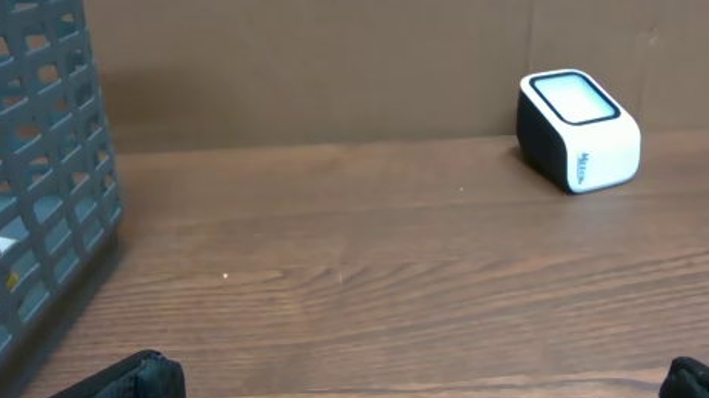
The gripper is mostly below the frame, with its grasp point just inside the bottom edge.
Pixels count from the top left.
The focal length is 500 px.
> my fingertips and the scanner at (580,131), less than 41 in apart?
Yes
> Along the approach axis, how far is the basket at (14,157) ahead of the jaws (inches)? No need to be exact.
About 7 in
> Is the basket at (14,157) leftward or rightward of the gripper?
Left
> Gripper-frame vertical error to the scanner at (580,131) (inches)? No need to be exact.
Down by 3 in
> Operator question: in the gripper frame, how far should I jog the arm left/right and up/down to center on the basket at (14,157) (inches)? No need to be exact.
Left by 9 in, down by 1 in
